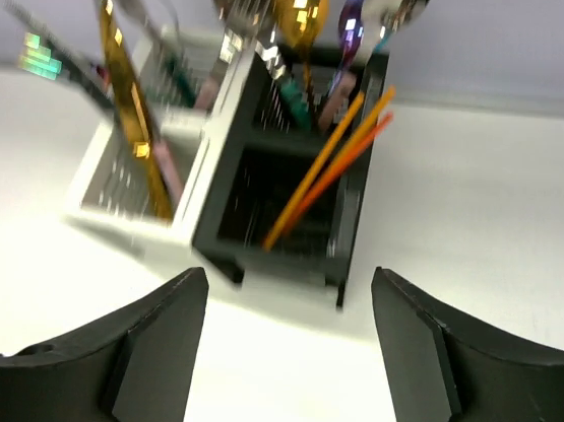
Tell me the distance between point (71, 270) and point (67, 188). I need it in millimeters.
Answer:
I get 100 millimeters.
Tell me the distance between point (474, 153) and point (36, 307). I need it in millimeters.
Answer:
I get 480 millimeters.
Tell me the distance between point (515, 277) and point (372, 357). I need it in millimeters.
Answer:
I get 152 millimeters.
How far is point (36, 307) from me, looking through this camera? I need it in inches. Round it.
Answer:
About 16 inches.
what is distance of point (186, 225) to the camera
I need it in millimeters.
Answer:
Roughly 280 millimeters.
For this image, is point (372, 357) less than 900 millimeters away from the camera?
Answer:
Yes
